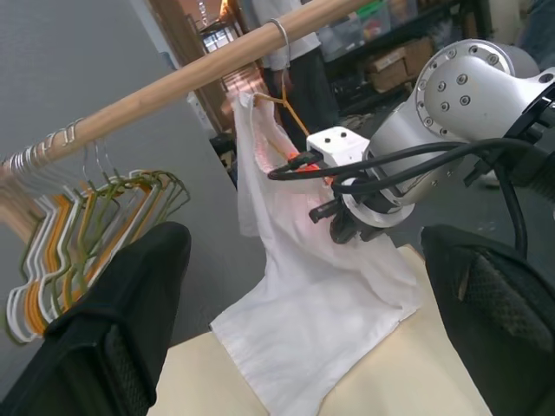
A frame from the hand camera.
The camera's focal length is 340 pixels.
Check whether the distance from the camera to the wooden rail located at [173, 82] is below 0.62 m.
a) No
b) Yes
b
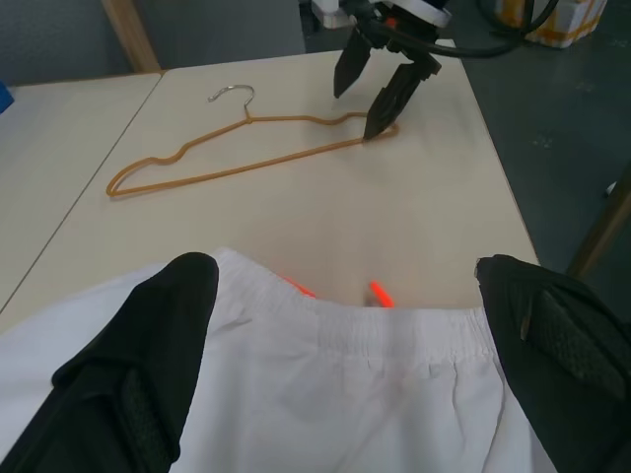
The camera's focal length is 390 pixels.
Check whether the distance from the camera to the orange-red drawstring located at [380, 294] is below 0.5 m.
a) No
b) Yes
b
